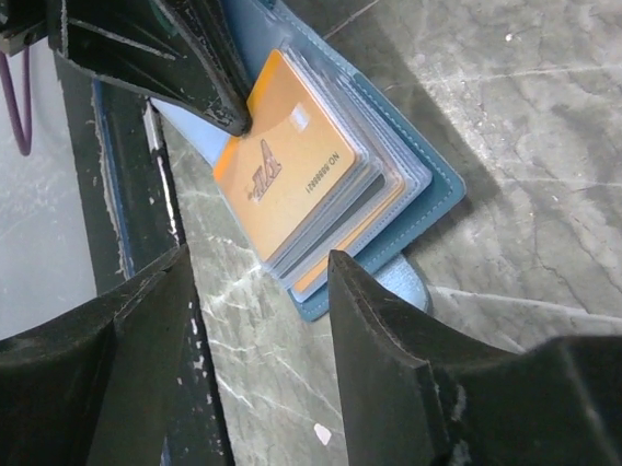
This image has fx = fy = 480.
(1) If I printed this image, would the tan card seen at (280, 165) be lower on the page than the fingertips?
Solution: no
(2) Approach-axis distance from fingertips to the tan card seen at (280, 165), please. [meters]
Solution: 0.054 meters
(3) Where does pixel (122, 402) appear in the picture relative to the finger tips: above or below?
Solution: below
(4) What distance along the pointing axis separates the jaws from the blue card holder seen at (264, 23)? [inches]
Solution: 3.8 inches
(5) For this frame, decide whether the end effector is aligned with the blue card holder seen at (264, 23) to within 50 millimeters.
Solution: yes
